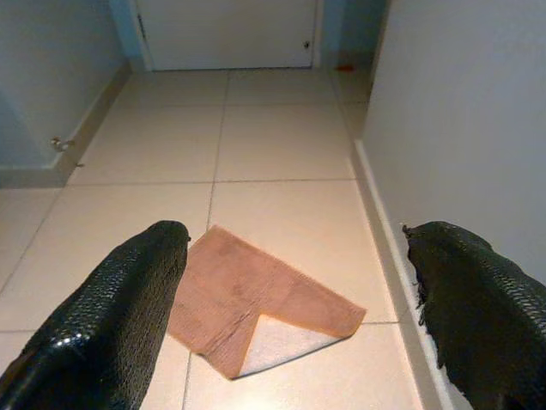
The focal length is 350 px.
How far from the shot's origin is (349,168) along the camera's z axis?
1.179 m

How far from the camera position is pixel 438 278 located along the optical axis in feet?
0.277

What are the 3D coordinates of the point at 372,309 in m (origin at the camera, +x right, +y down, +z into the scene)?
(0.245, 0.259, 0.862)

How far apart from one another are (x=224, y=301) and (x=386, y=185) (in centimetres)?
56.7

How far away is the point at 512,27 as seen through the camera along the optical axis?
1.562 ft

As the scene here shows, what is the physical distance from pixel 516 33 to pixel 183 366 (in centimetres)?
86.1

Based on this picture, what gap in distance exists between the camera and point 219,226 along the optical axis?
1033 mm

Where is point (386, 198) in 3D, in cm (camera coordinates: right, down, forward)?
(33.6, -1.8, 102.6)

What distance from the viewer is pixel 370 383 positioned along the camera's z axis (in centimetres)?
75.6

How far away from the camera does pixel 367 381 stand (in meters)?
0.761

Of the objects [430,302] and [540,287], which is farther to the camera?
[430,302]

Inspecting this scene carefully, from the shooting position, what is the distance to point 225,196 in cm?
111.0

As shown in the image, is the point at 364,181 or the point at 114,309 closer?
the point at 114,309

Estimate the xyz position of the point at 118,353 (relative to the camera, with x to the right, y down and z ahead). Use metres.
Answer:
(-0.027, 0.026, 0.061)

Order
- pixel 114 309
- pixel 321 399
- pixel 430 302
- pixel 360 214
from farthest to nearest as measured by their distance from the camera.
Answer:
pixel 360 214, pixel 321 399, pixel 430 302, pixel 114 309

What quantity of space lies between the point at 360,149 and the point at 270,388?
794mm

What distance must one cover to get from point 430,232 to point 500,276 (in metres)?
0.024

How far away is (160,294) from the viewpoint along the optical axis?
0.077m

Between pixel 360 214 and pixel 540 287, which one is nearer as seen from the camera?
pixel 540 287

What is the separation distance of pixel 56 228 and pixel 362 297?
2.968 ft

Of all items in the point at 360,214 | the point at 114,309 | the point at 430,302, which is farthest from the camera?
the point at 360,214

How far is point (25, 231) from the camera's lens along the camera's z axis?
40.81 inches
